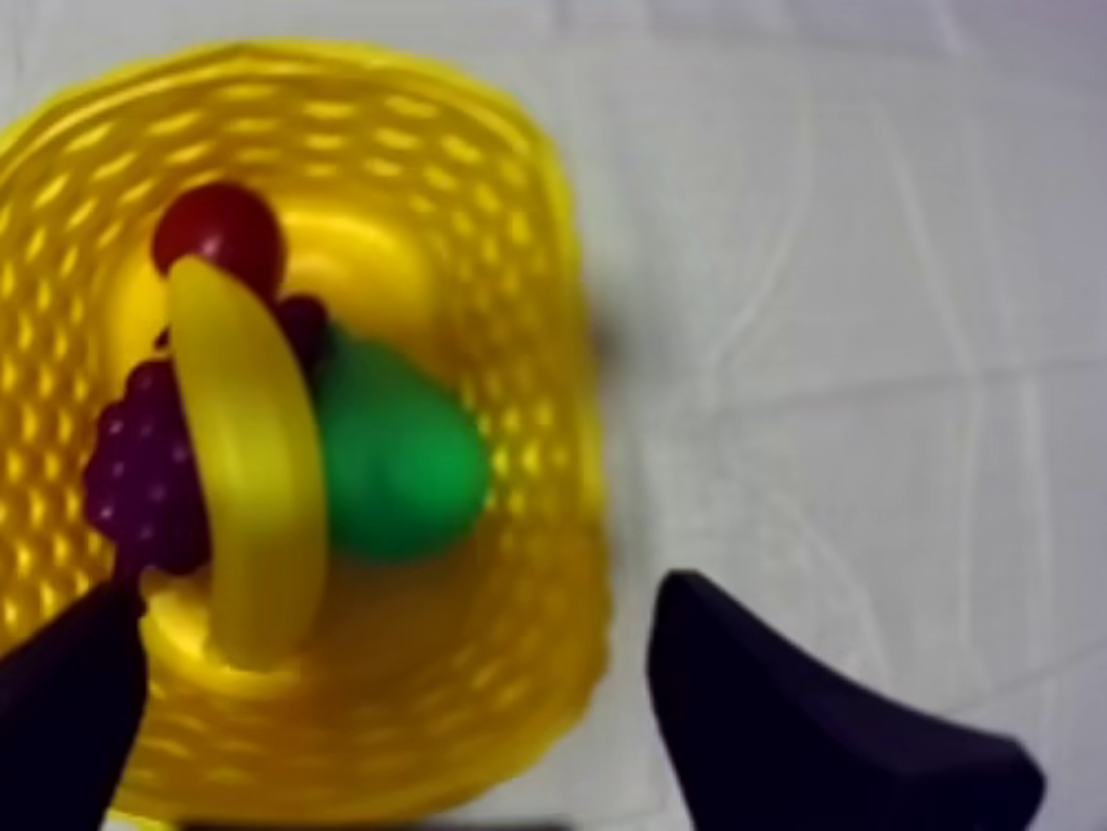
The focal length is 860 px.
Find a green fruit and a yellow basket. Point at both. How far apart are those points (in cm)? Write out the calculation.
Green fruit: at (398, 434), depth ≈ 27.4 cm
Yellow basket: at (434, 688), depth ≈ 27.5 cm
Gap across the image ≈ 8.5 cm
Depth gap = 27.5 - 27.4 = 0.1 cm
Straight-line distance = sqrt(gap across the image^2 + depth gap^2) = sqrt(8.5^2 + 0.1^2) = 8.5 cm
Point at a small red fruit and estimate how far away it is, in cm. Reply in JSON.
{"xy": [217, 224], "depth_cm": 28.4}
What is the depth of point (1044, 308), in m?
0.37
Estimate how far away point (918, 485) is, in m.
0.35
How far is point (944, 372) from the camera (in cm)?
36.0
